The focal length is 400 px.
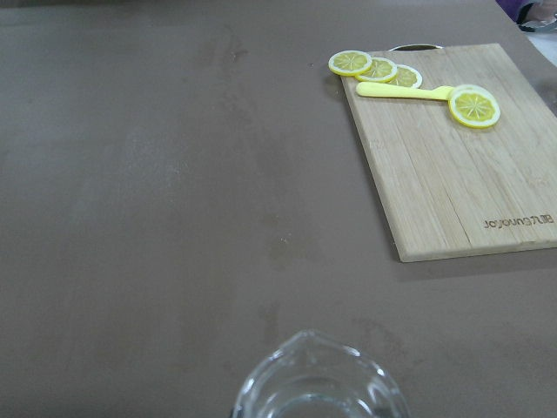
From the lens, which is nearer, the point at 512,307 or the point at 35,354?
the point at 35,354

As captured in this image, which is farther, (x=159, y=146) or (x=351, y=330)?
(x=159, y=146)

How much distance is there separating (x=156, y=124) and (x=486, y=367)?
0.44m

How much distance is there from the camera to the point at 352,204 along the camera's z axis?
0.43 m

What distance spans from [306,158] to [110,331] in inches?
10.66

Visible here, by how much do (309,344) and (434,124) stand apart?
0.986 feet

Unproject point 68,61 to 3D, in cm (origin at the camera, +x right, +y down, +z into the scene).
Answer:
(-30.9, -21.4, 58.8)

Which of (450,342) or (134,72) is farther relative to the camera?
(134,72)

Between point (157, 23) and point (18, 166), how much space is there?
0.33m

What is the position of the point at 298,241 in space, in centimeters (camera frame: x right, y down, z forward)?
(1.9, 3.4, 40.0)

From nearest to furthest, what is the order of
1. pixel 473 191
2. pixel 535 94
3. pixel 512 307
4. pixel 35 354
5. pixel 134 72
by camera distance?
pixel 35 354 → pixel 512 307 → pixel 473 191 → pixel 535 94 → pixel 134 72

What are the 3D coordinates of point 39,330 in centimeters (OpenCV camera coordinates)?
(-20.6, 10.5, 34.5)

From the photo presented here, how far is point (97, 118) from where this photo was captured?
510 mm

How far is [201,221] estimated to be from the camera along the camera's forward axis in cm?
41.5

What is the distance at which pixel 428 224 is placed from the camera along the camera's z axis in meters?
0.39

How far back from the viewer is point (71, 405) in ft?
1.01

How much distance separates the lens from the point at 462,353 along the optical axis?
0.33m

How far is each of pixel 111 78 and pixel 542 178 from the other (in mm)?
552

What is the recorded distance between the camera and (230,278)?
0.38 metres

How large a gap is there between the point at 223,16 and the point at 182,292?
19.41 inches

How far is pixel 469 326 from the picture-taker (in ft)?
1.14

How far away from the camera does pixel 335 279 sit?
37.4 cm

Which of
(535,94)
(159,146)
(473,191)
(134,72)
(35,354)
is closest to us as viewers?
(35,354)
